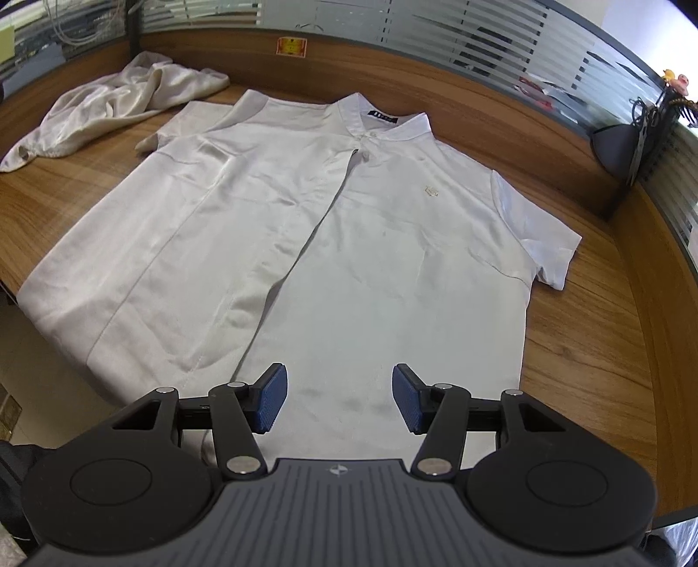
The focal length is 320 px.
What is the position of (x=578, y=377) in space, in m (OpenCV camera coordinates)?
(0.264, 0.095, 0.274)

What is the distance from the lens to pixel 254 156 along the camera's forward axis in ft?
1.321

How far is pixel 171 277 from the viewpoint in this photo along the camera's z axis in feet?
0.901

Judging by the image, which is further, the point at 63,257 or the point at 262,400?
the point at 63,257

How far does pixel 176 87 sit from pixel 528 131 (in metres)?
0.669

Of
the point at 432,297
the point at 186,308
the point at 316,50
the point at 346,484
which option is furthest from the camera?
the point at 316,50

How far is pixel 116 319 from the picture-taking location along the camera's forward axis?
23.8 cm

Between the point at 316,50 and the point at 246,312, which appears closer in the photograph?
the point at 246,312

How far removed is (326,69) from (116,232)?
49.0 centimetres

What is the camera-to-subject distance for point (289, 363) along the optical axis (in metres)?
0.247

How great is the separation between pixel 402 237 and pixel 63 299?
0.362 meters

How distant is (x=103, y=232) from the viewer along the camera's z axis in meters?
0.293

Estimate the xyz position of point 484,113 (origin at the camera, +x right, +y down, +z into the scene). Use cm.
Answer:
(27.0, -32.4, 48.8)

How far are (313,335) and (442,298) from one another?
131 mm

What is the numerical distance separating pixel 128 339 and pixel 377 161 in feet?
1.249

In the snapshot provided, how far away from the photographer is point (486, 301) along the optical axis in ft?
1.011

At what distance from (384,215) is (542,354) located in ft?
0.768

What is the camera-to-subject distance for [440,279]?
1.042ft

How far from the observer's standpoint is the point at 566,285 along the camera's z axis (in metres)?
0.354

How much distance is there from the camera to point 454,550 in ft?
0.111

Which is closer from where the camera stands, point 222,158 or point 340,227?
point 340,227

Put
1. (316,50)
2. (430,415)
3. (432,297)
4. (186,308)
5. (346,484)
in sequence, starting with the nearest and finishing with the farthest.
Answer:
(346,484) < (430,415) < (186,308) < (432,297) < (316,50)

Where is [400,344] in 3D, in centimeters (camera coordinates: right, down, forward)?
(5.4, 4.5, 27.0)
